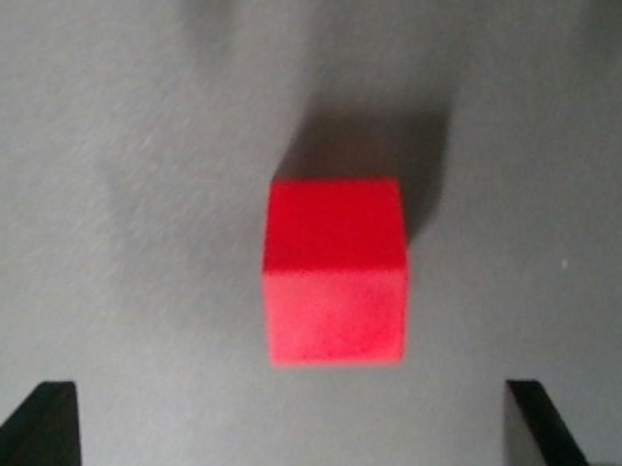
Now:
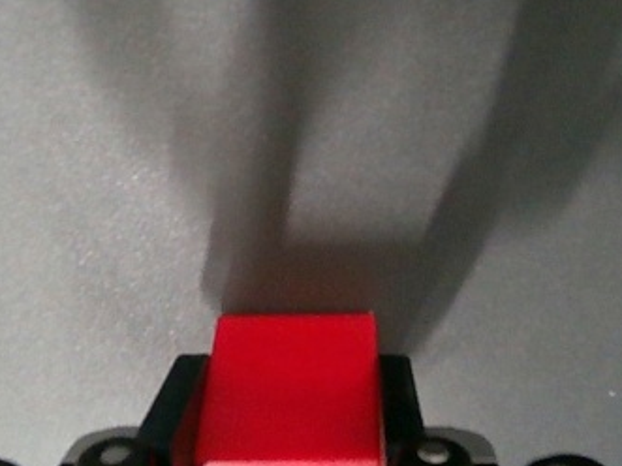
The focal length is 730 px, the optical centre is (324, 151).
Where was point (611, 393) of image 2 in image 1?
[560, 263]
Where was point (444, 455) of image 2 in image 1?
on the gripper
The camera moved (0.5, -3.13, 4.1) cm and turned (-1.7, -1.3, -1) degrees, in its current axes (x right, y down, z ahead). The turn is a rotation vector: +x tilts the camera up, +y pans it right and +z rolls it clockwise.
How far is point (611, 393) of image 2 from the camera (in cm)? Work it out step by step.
Same point in image 1: (560, 263)
Lens distortion: small
With the camera's turn undone = (560, 263) rotated by (1.7, 1.3, 1) degrees = (576, 246)
Shift in y = 246 − 393 = -147 px
Pixels from centre = 246 − 151 = 95 px
Depth = (focal length × move down − pixels from centre × move ahead) ÷ shift = (730 × (-3.13) − 95 × 4.1) ÷ (-147) = (-2284.9 − 389.5) ÷ (-147) = -2674.4 ÷ (-147) = 18.2 cm
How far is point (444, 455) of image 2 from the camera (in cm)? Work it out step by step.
Same point in image 1: it moves with the camera, so can't triangulate
Estimated depth ≈ 11.4 cm
